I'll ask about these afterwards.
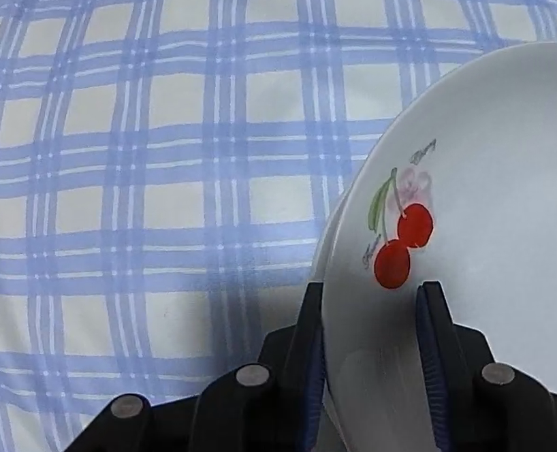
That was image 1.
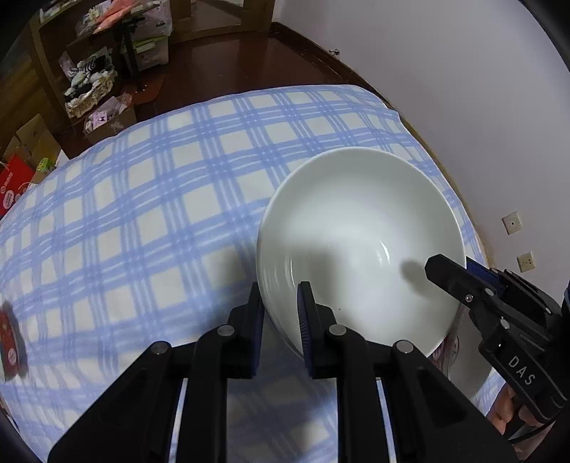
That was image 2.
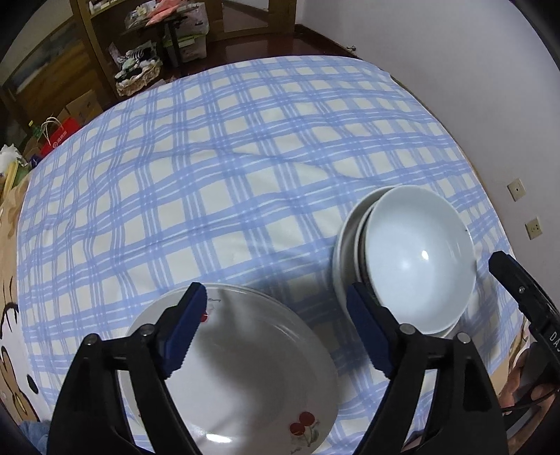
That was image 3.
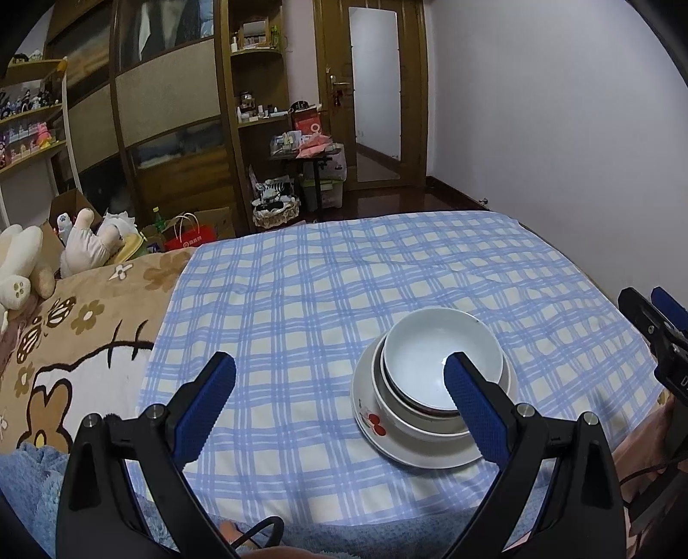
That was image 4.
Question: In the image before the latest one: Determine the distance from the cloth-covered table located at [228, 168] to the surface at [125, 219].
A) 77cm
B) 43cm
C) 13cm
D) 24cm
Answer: C

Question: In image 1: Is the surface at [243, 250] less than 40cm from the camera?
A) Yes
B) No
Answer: A

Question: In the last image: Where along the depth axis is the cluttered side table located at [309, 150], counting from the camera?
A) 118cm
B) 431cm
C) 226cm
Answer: A

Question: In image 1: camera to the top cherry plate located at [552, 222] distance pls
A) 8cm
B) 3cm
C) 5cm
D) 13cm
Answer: D

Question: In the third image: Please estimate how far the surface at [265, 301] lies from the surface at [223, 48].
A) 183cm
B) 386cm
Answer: A

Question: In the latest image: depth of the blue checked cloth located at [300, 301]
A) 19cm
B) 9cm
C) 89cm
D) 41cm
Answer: D

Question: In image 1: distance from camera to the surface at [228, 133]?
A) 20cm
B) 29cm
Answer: A

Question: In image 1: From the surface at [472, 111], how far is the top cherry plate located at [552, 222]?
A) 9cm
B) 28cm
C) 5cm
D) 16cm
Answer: C

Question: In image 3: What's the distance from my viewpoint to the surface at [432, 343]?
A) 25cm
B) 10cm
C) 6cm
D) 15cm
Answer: C

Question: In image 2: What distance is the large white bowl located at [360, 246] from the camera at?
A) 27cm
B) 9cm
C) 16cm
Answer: C

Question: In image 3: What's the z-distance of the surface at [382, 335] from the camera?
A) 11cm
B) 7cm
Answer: B

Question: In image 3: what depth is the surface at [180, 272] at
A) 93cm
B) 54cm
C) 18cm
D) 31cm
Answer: C

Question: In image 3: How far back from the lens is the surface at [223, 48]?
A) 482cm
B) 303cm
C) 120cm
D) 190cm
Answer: C

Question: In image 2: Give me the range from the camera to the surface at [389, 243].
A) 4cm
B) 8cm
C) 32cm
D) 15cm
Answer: D

